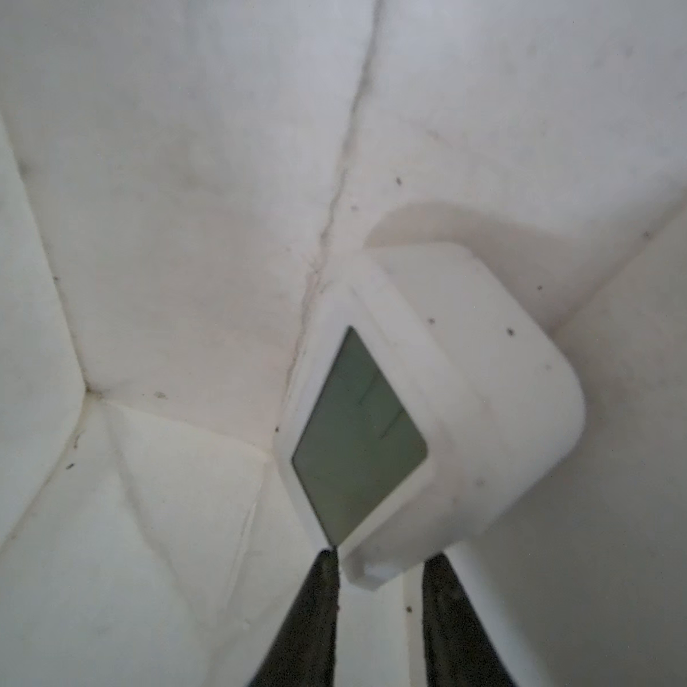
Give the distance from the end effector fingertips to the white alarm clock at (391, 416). It's 0.038 m.
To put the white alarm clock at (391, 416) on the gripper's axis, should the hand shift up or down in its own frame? Move up.
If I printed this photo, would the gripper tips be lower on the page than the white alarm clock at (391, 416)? Yes.
